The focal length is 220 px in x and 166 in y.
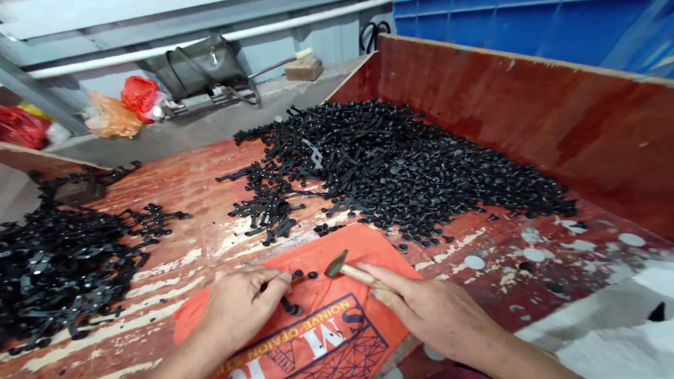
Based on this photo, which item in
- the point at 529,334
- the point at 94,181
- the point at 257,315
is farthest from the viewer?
the point at 94,181

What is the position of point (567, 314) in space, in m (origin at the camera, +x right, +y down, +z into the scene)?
(0.540, 0.393, 0.509)

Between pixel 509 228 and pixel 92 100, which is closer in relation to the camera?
pixel 509 228

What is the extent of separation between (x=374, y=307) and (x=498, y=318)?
0.526ft

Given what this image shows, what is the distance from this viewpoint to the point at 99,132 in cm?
53.9

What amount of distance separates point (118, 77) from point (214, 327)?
2.698 feet

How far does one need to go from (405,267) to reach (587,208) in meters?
0.35

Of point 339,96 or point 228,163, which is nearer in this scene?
point 228,163

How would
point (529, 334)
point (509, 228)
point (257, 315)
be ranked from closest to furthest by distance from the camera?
1. point (257, 315)
2. point (509, 228)
3. point (529, 334)

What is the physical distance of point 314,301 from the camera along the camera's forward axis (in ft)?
0.94

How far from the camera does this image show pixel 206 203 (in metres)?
0.49

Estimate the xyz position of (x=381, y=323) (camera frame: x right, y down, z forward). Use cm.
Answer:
(5.8, 23.3, 26.7)

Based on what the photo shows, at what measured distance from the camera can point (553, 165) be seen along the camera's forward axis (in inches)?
16.89

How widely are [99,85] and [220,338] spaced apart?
84.4cm

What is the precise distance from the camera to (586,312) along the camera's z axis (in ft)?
1.68

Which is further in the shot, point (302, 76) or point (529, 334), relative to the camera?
point (302, 76)

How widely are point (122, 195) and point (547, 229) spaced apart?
0.92 m

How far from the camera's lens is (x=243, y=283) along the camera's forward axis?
0.22 meters

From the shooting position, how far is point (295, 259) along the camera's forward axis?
1.117 feet

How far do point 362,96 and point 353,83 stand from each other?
61mm

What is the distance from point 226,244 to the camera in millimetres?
396

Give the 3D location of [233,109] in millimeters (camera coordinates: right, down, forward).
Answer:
(-300, -300, 640)

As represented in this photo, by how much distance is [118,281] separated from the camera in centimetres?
35.6
